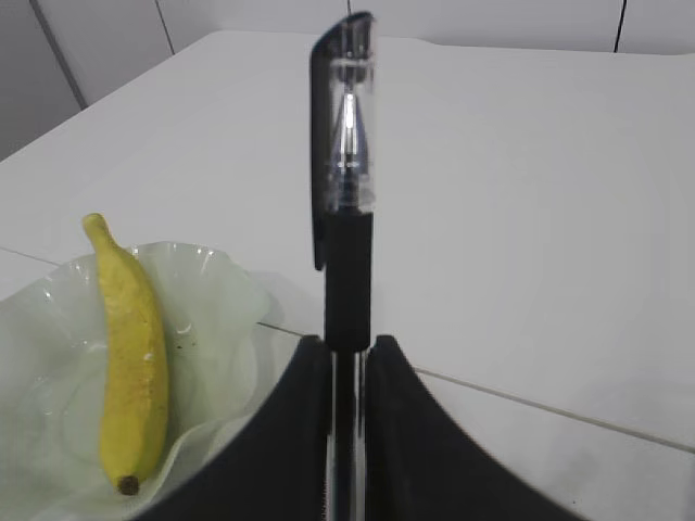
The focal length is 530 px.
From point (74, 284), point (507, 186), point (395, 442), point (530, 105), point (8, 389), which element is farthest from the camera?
point (530, 105)

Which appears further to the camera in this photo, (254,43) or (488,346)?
(254,43)

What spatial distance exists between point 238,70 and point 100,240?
1.759ft

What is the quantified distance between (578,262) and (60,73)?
4.460ft

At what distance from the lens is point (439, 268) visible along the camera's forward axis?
0.444m

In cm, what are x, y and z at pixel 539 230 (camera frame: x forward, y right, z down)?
(46.5, 16.5, -0.8)

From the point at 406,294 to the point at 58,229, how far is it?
1.248 ft

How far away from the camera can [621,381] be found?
34.1cm

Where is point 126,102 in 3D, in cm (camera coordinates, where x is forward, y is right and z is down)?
(81.3, -33.8, -20.8)

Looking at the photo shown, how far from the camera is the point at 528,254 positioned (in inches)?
17.42

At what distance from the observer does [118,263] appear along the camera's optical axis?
402 mm

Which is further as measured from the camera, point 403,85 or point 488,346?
point 403,85

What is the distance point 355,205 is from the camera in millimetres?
100

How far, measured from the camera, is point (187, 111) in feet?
2.488

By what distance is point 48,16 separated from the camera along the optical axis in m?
1.270

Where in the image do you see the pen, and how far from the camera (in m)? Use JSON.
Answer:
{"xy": [343, 185], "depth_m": 0.100}

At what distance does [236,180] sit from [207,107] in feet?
0.716

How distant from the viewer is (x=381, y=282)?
0.439 metres
